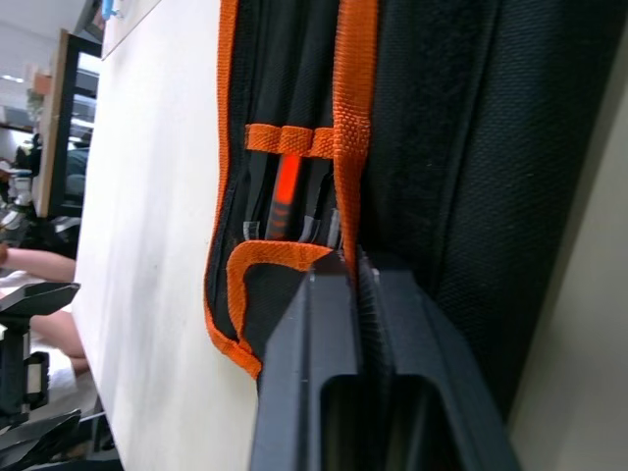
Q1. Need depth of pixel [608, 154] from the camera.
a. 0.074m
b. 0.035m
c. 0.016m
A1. a

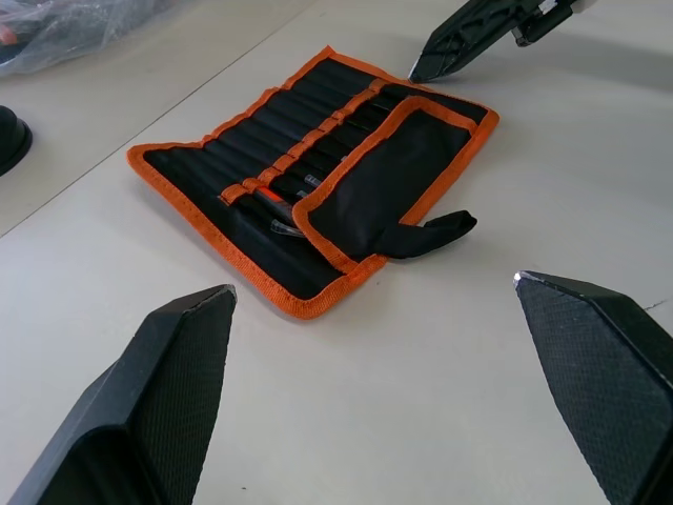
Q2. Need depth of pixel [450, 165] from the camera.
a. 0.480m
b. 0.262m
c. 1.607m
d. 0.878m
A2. b

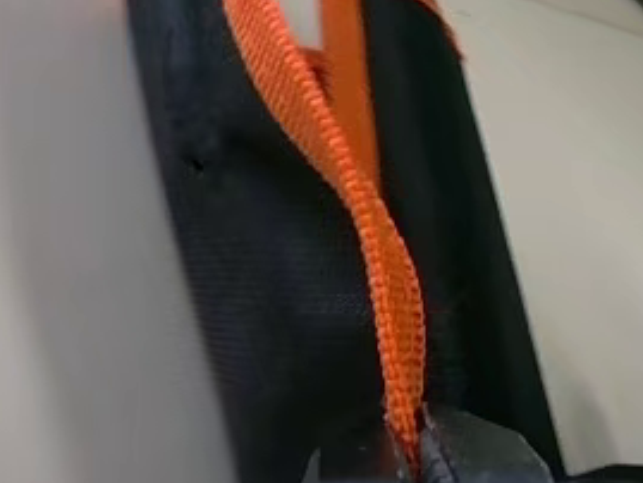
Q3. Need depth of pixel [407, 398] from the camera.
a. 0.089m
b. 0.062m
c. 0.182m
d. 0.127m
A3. a

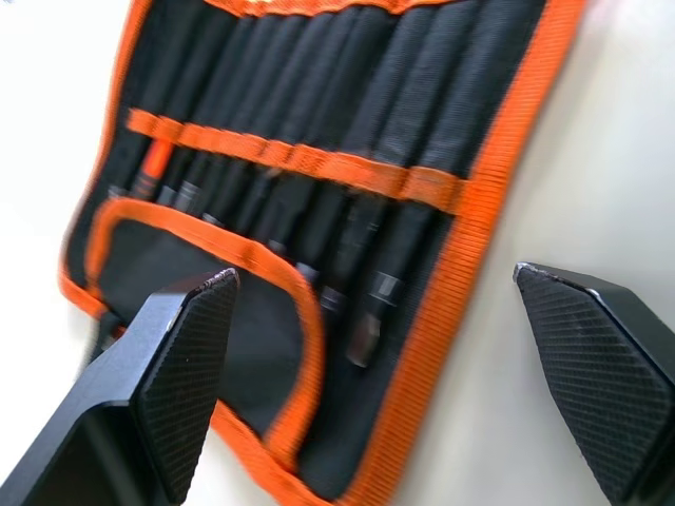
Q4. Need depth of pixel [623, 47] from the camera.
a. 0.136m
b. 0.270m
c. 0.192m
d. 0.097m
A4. d

